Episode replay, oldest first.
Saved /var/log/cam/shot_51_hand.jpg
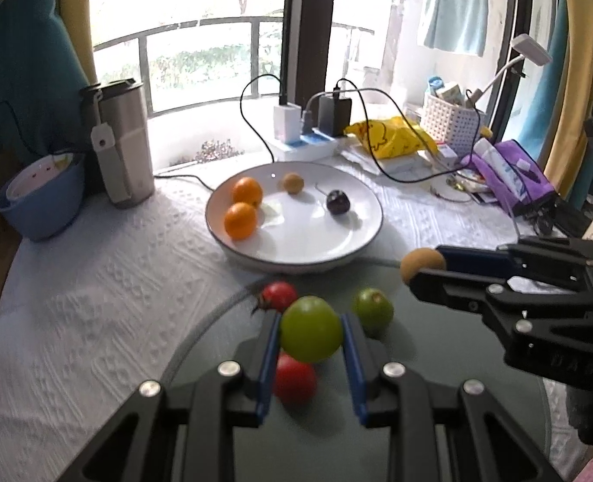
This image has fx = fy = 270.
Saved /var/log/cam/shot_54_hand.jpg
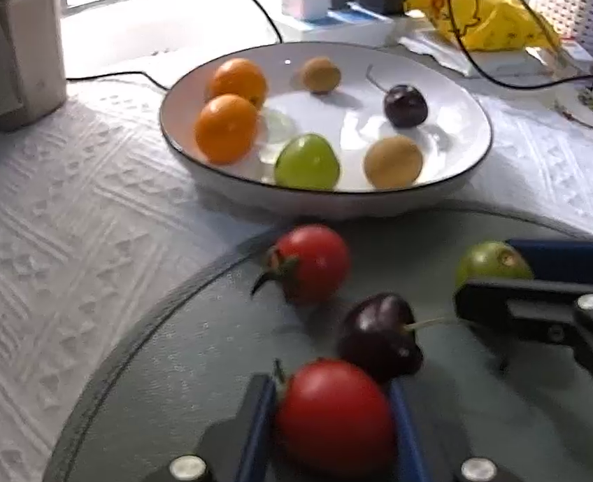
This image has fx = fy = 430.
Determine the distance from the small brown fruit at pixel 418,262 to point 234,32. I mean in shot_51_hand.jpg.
190.9 centimeters.
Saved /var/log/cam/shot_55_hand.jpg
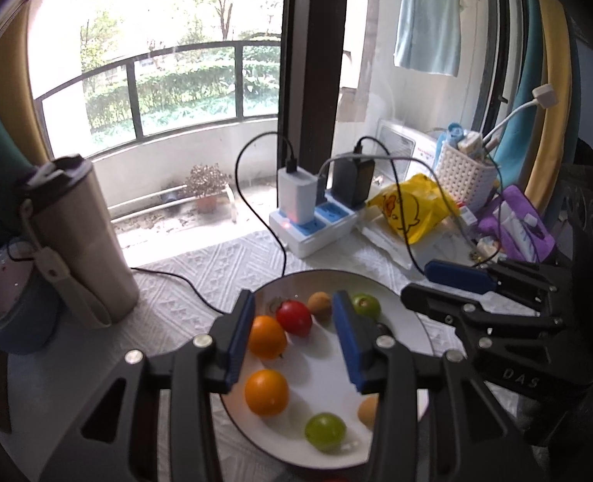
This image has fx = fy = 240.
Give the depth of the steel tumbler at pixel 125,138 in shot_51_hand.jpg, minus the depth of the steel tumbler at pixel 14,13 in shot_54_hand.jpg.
4.0 centimeters.
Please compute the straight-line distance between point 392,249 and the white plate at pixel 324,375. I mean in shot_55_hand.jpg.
17.1 centimeters.
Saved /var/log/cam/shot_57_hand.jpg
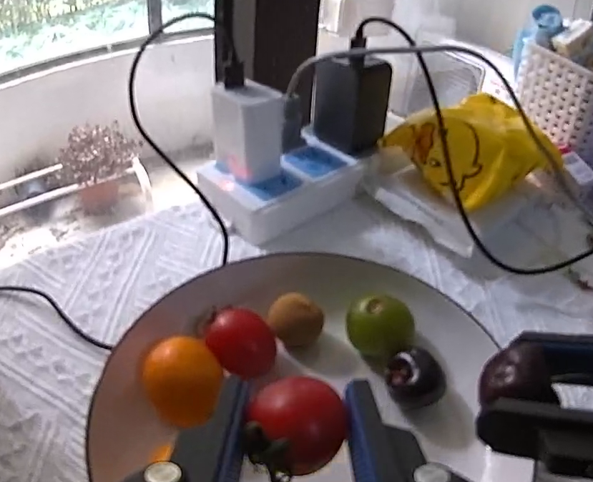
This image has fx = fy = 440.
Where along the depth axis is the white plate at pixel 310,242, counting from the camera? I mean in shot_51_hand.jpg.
25.4 centimeters.
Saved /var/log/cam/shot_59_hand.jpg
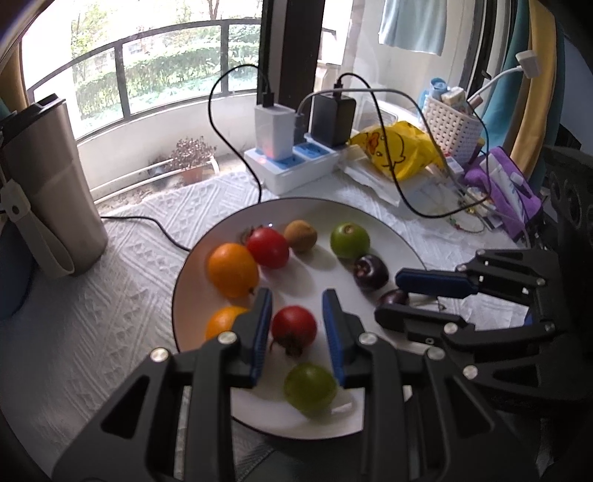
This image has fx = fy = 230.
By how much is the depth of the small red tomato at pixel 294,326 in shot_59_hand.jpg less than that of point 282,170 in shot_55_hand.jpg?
15.9 centimeters.
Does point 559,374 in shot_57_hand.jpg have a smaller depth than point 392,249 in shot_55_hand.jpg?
Yes.
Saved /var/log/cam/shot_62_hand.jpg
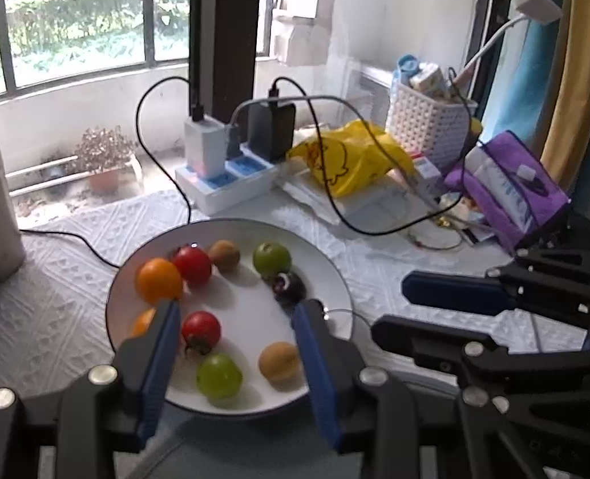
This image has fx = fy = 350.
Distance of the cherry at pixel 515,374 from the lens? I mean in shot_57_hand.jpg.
11.5 centimeters.
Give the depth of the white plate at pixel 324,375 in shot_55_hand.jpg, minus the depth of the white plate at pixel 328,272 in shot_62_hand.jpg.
-10.8 centimeters.
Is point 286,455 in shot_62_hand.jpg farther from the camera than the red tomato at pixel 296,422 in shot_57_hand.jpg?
Yes.
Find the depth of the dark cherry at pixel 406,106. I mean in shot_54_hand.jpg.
23.0 centimeters.
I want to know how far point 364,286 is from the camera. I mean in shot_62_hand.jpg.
30.9 centimeters.
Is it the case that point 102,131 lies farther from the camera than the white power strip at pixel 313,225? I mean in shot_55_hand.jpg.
Yes.
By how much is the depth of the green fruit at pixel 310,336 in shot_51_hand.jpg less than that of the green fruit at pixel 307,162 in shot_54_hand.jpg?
7.7 centimeters.
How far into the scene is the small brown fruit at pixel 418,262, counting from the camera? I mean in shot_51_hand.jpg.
13.7 centimeters.
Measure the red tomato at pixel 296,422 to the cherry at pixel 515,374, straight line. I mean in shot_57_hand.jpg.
6.8 centimeters.
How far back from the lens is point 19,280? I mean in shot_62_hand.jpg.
24.0 centimeters.
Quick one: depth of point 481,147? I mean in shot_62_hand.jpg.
47.9 centimeters.
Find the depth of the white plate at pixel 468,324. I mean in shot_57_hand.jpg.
19.1 centimeters.
